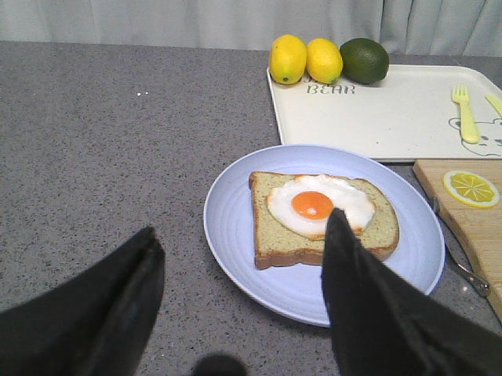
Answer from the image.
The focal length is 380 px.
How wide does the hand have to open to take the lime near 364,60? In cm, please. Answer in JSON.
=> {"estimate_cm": 6.9}
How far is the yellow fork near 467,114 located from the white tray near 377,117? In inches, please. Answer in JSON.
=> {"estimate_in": 5.1}
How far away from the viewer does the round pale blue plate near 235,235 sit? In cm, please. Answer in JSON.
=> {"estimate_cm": 37.4}
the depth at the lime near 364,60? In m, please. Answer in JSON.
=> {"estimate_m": 0.610}
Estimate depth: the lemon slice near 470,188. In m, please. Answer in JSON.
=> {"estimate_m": 0.430}
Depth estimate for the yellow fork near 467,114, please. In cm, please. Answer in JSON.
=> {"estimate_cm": 56.9}
